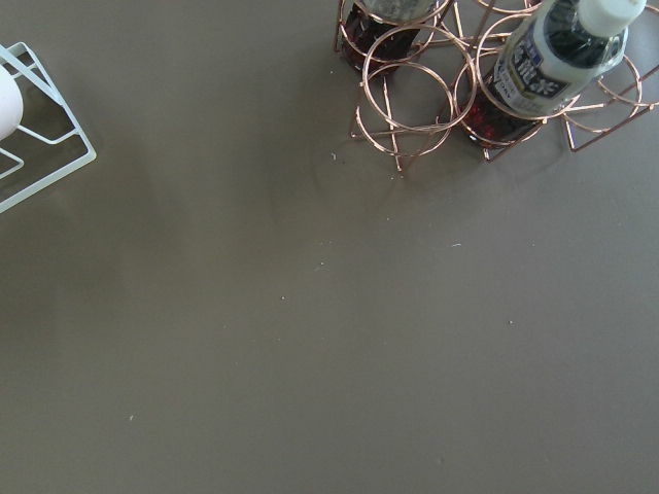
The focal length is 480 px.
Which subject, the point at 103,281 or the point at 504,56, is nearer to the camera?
the point at 504,56

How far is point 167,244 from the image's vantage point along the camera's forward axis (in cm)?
43.4

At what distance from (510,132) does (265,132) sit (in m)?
0.219

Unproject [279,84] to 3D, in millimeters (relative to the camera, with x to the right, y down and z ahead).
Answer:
(-48, -158, 458)

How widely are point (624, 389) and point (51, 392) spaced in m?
0.516

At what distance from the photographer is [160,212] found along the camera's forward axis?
43.7cm

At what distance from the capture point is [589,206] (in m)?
0.464

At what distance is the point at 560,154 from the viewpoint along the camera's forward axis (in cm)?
46.9

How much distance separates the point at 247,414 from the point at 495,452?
0.225 m

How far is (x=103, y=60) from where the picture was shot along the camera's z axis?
45.0 centimetres

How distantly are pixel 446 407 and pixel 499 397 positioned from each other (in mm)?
51

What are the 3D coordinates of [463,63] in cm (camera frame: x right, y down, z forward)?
(13.1, -18.3, 47.0)

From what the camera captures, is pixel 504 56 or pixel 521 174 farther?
pixel 521 174

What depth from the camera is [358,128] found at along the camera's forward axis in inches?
18.03

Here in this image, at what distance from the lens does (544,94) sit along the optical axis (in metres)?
0.326

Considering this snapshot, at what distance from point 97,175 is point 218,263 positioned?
13.8cm

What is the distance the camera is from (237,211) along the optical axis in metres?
0.442

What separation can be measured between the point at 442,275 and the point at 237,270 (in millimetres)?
189

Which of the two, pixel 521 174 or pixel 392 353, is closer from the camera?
pixel 392 353

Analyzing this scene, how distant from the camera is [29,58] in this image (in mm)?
444

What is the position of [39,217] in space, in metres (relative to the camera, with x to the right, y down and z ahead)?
(-0.261, -0.029, 0.430)

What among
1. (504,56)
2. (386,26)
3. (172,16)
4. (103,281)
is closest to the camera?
(504,56)

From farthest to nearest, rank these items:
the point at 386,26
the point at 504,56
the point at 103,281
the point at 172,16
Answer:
the point at 172,16, the point at 103,281, the point at 386,26, the point at 504,56
